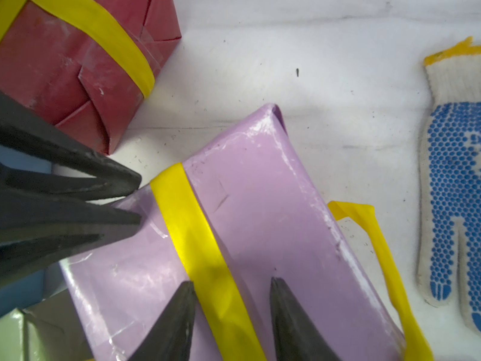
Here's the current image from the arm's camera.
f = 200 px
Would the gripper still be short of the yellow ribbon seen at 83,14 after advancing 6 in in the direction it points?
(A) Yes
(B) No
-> B
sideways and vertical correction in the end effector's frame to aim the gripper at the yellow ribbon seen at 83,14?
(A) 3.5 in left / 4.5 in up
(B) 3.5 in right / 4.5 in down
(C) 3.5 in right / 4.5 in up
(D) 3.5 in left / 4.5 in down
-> A
